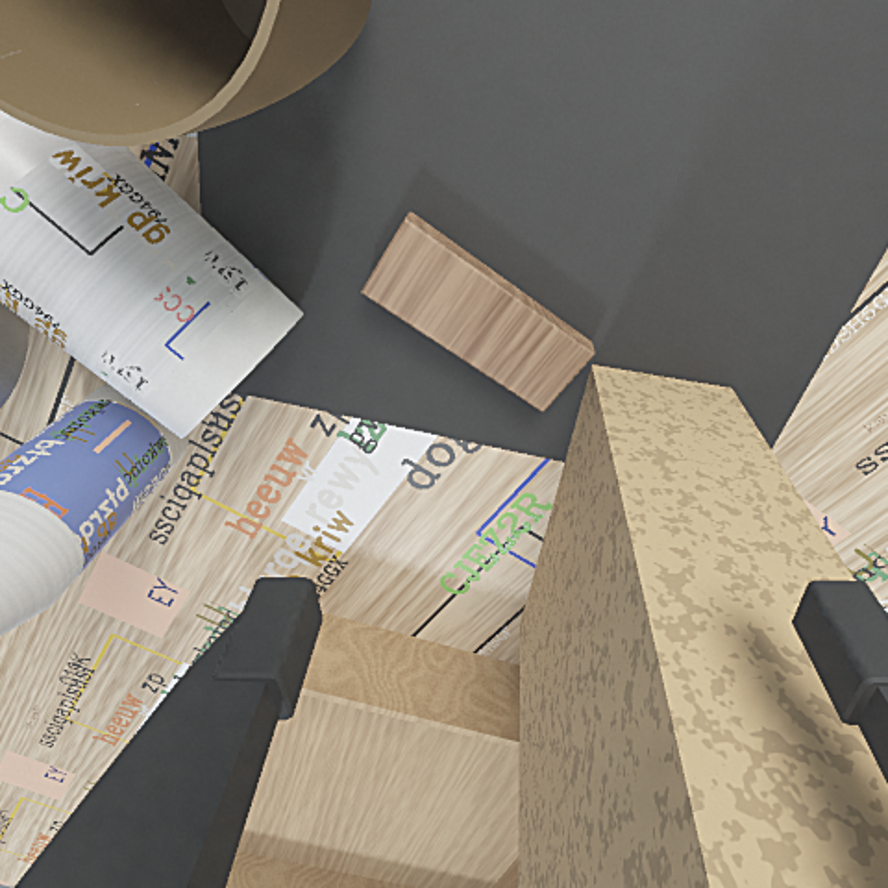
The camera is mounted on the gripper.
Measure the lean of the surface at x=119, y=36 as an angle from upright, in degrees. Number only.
6
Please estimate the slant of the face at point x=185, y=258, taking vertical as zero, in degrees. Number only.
24
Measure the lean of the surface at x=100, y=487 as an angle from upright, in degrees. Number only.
0
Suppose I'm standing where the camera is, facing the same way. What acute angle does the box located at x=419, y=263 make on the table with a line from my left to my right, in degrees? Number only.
33
